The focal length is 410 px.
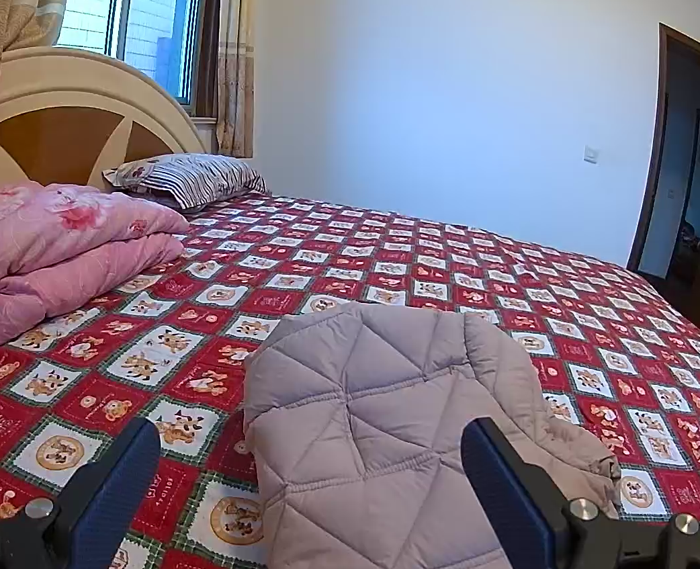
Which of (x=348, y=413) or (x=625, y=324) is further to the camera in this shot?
(x=625, y=324)

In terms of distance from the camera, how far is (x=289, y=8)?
1.979 meters

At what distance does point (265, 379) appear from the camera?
1.120 ft

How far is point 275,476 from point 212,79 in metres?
1.934

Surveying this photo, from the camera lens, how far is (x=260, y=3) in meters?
1.966

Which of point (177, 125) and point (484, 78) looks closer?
point (177, 125)

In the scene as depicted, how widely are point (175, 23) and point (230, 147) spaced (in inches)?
27.60

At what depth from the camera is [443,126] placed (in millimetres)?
2144

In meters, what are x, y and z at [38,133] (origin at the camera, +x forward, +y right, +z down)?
(0.833, -0.825, -0.429)

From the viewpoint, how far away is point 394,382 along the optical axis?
326 mm

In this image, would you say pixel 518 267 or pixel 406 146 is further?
pixel 406 146

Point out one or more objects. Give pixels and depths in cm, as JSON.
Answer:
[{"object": "round headboard", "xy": [63, 113], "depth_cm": 89.8}, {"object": "red patterned cover", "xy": [540, 301], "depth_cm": 89.3}, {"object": "folded lilac quilted puffer jacket", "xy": [392, 476], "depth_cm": 24.9}, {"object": "striped pillow", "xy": [191, 177], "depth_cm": 117.5}, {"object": "folded pink quilt", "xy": [43, 248], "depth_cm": 51.9}]

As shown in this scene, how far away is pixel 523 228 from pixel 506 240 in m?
0.919

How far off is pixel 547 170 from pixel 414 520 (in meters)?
2.354

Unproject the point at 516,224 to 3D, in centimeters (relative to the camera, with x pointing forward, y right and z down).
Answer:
(225.8, 97.3, -35.5)

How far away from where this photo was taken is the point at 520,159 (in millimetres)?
2143

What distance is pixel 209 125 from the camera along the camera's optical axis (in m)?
1.818

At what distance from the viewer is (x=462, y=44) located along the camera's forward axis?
196.5cm
